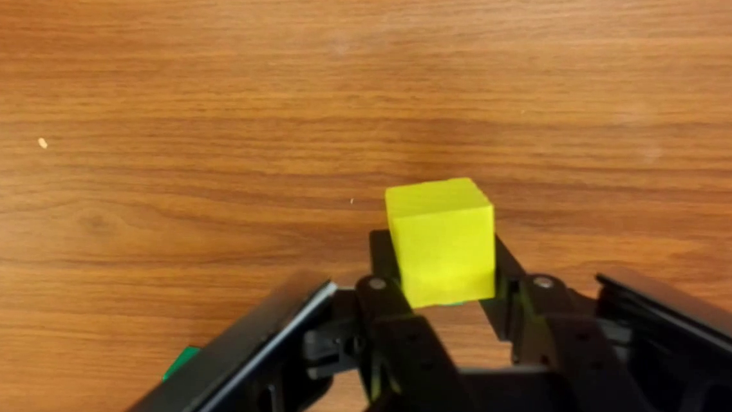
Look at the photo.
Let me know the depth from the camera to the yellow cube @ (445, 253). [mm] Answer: 143 mm.
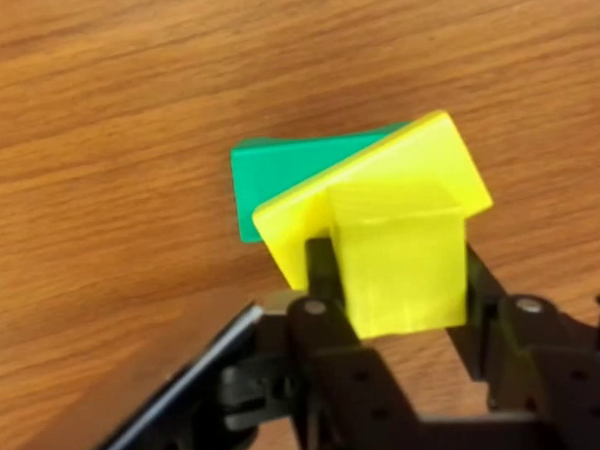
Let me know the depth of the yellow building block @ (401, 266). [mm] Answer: 144 mm.
